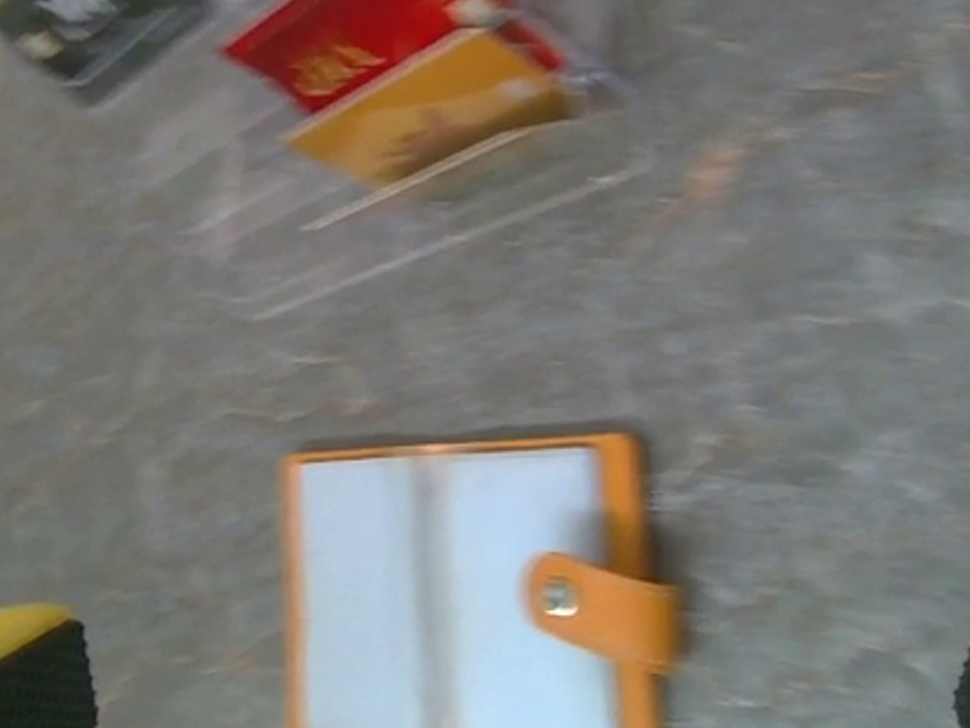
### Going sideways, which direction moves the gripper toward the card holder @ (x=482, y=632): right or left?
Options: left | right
left

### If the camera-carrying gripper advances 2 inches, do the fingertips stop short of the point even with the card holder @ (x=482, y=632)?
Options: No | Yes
Yes

